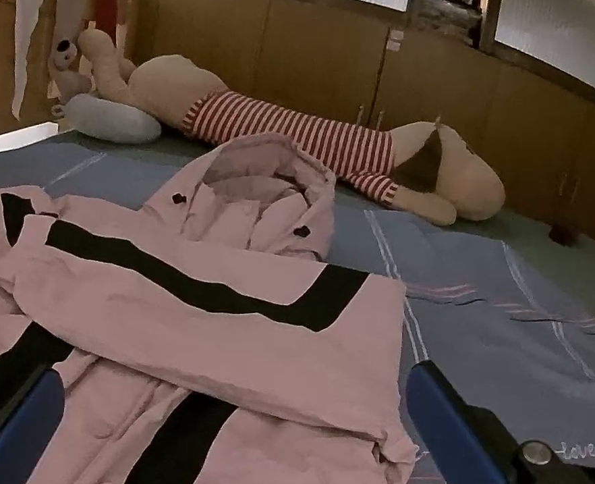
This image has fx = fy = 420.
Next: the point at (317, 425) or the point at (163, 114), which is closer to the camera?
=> the point at (317, 425)
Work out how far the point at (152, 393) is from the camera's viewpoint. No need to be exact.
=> 31 centimeters
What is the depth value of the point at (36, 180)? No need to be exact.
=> 67 centimeters
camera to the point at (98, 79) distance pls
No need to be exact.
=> 101 centimeters
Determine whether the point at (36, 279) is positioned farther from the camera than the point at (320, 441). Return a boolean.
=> true
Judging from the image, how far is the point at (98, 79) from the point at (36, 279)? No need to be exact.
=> 86 centimeters
